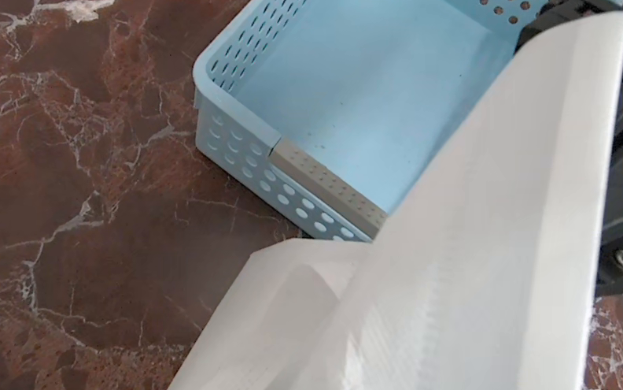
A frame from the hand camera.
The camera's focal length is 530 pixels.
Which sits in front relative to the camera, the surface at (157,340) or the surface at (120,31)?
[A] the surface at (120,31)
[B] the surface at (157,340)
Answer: [B] the surface at (157,340)
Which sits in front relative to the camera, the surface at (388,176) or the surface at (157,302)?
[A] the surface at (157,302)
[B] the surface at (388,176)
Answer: [A] the surface at (157,302)
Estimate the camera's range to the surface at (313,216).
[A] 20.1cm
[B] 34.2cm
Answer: [B] 34.2cm
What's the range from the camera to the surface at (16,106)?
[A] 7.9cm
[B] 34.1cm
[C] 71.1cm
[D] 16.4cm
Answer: [B] 34.1cm
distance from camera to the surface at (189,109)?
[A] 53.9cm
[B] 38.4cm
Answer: [B] 38.4cm
